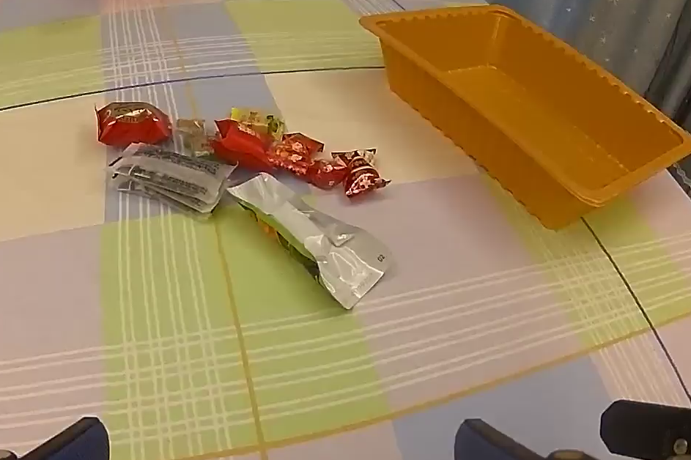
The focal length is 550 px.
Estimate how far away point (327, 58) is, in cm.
51.3
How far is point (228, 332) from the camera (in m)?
0.31
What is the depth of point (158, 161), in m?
0.37
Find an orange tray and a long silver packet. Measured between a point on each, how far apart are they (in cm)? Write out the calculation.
Orange tray: pixel (542, 116), depth ≈ 48.9 cm
Long silver packet: pixel (342, 255), depth ≈ 32.9 cm
Difference in the image plane ≈ 27.4 cm
Depth difference = 48.9 - 32.9 = 16.0 cm
Total distance = √(difference in the image plane² + depth difference²) = √(27.4² + 16.0²) = 31.7 cm
